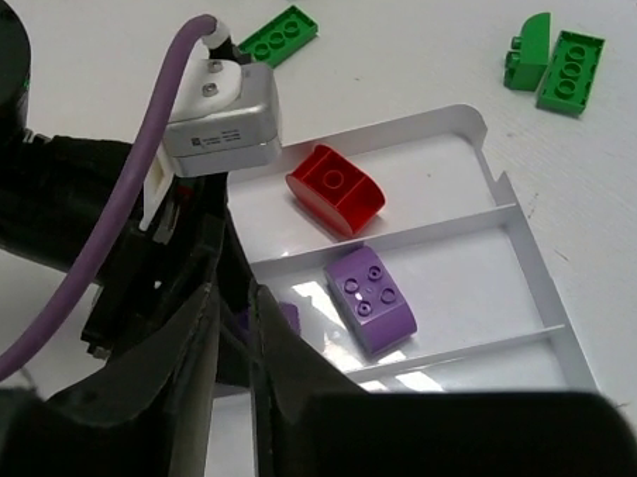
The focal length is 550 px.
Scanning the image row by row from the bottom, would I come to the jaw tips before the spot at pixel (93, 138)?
Yes.
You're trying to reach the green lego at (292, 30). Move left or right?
Right, that's it.
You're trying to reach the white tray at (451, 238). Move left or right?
Right, that's it.
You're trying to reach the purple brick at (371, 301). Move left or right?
Right, that's it.
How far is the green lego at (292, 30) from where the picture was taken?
17.9 inches, roughly.
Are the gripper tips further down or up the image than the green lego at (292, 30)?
The gripper tips are further down in the image.
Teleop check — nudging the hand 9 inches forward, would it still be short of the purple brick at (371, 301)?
No
